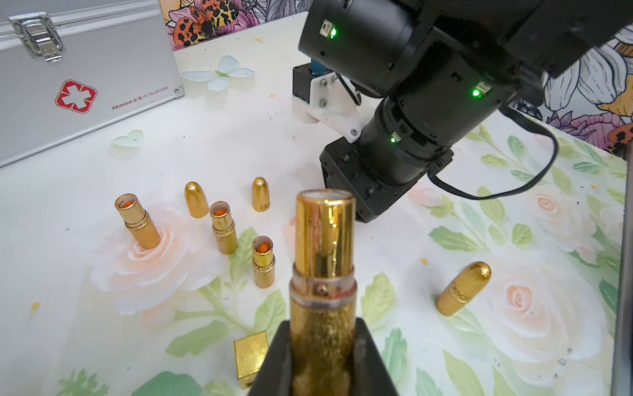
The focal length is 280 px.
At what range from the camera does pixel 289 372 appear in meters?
0.077

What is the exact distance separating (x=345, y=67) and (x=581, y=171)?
1.509 feet

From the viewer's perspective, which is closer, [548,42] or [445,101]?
[548,42]

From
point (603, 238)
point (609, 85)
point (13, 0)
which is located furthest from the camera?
point (609, 85)

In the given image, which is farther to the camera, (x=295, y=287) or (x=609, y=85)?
(x=609, y=85)

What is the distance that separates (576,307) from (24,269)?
53.0 centimetres

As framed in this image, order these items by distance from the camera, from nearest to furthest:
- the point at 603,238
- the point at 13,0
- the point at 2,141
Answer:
the point at 13,0
the point at 2,141
the point at 603,238

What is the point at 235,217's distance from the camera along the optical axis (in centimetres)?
31.7

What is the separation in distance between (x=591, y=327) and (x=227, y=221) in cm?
36.2

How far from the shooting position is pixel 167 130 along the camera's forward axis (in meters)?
0.391

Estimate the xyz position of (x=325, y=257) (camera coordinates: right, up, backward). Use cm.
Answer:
(0.3, -1.5, -8.0)

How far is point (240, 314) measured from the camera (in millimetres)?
257

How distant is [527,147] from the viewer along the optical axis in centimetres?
43.6

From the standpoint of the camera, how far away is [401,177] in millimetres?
224

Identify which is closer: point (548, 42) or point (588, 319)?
point (548, 42)

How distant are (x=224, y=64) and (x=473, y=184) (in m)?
0.458

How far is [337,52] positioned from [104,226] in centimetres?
28.9

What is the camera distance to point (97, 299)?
0.840ft

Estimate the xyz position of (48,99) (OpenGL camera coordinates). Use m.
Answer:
(-0.303, 0.106, -0.321)

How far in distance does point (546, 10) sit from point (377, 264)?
0.765ft

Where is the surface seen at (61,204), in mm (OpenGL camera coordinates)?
(-270, -5, -308)

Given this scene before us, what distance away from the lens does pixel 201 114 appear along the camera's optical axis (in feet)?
1.372

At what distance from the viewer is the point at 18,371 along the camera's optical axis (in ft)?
0.730
